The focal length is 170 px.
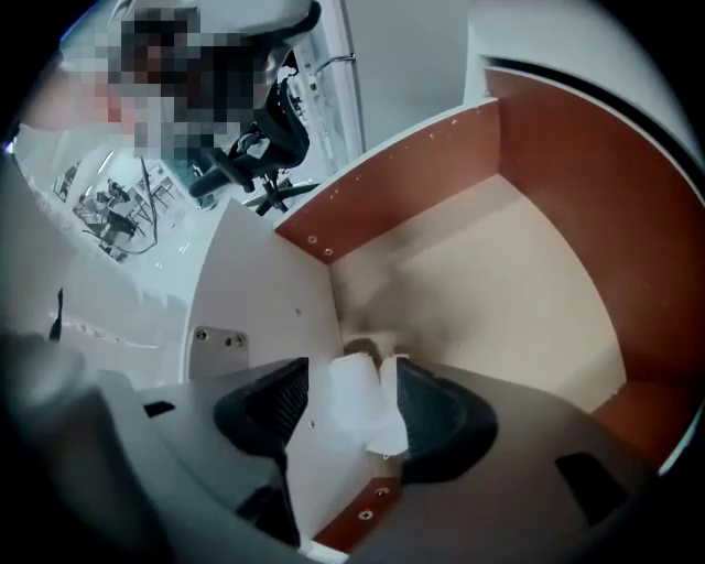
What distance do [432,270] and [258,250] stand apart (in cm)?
17.2

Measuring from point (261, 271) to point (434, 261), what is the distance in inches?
6.68

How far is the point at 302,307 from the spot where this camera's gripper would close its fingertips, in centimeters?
7.1

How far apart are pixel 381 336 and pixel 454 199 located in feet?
0.601

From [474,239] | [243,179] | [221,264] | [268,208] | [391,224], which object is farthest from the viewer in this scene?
[268,208]

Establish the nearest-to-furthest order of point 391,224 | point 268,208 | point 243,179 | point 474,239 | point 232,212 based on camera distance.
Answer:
point 232,212
point 474,239
point 391,224
point 243,179
point 268,208

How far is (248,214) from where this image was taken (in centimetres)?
14.1

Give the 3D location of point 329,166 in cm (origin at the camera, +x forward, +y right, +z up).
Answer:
(87.6, -13.7, 67.3)

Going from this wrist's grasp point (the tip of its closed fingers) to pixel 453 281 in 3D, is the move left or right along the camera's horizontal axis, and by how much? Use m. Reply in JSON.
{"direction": "right", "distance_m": 0.108}

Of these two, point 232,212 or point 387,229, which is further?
point 387,229

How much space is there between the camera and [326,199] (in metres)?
0.150

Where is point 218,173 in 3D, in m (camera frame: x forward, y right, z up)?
(0.480, -0.526, 0.417)

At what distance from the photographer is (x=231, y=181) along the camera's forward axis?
1.691 ft

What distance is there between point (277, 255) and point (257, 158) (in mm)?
599

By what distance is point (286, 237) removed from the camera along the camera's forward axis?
176mm

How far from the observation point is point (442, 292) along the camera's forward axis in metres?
0.156

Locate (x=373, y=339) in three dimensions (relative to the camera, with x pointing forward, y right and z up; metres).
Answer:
(0.177, 0.023, -0.066)

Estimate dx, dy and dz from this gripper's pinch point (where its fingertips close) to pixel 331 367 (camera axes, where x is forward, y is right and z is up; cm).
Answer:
(4.7, -1.5, -3.4)

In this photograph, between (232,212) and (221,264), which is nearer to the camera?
(221,264)

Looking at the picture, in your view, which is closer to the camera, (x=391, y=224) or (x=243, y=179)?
(x=391, y=224)

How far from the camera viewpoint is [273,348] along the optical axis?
11.0 cm

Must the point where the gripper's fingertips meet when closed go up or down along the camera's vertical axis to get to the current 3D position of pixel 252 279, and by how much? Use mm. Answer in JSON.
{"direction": "up", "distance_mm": 53}

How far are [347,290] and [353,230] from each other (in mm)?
75

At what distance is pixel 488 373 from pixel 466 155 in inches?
8.42

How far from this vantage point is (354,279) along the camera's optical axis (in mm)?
212

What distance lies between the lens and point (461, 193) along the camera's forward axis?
170 mm

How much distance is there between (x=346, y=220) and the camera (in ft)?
0.585
